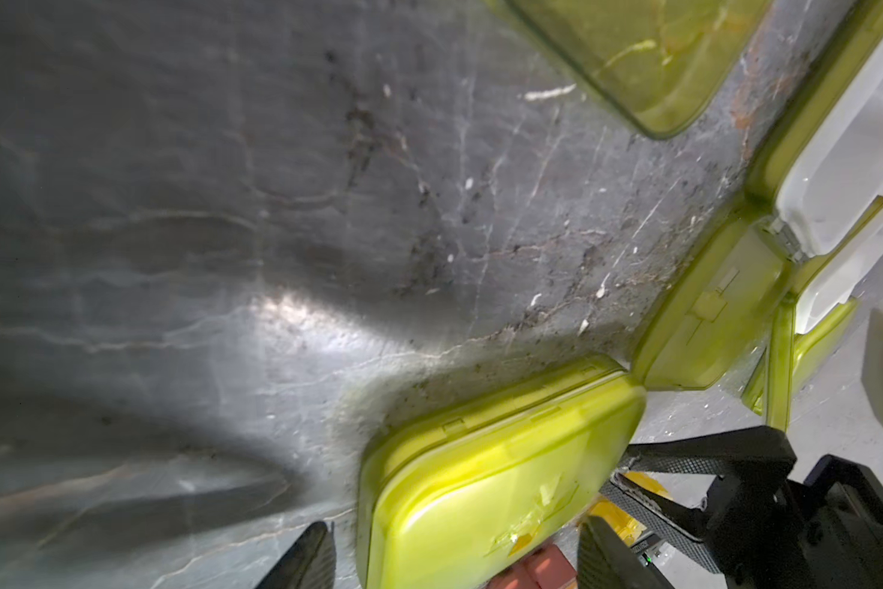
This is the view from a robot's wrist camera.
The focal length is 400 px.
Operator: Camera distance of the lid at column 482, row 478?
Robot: Estimated at 3.8 in.
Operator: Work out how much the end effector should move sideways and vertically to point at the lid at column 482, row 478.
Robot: 0.3 in right and 0.5 in up, then it's aligned.
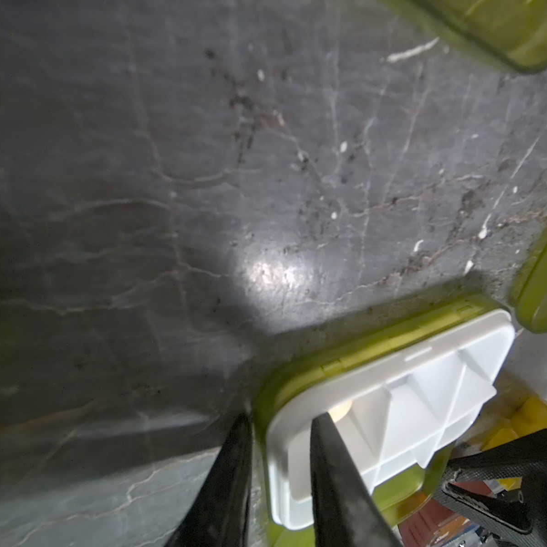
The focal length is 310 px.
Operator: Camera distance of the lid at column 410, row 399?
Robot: Estimated at 3.9 in.
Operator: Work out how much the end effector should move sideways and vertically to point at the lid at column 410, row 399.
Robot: 1.7 in right and 0.2 in up, then it's aligned.
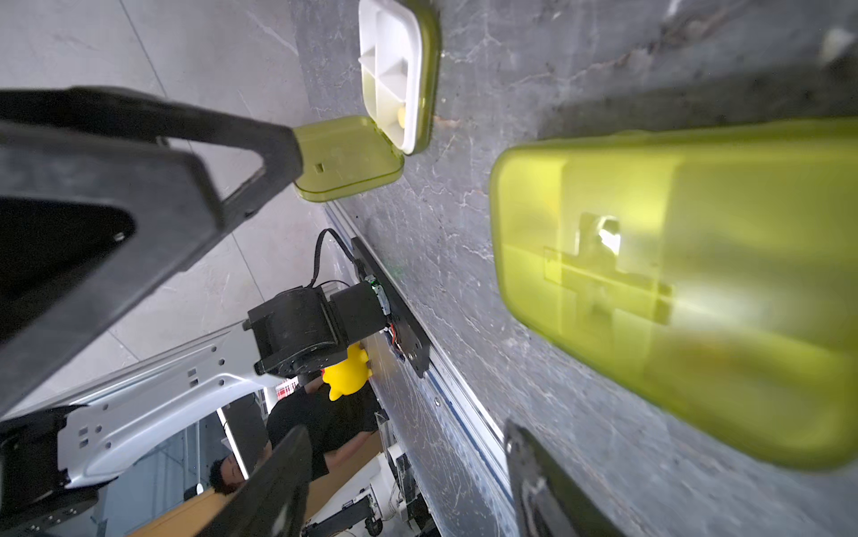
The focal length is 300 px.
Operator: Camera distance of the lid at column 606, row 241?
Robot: Estimated at 3.2 in.
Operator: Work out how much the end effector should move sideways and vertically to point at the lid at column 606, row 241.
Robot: 2.0 in right and 2.3 in up, then it's aligned.
